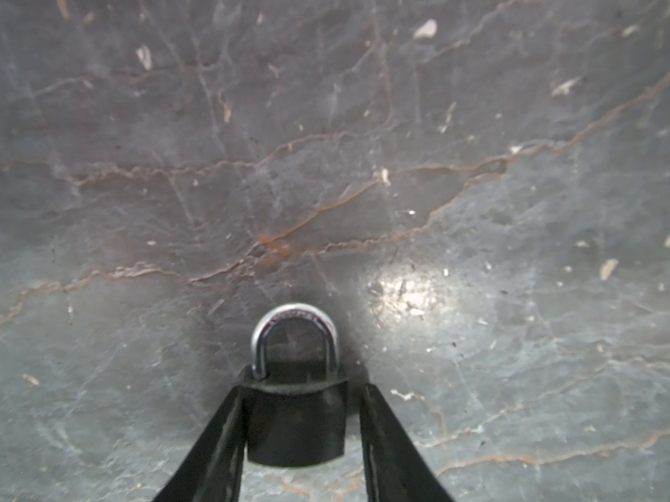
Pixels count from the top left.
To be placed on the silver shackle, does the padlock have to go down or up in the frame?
up
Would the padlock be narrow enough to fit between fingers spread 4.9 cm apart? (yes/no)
yes
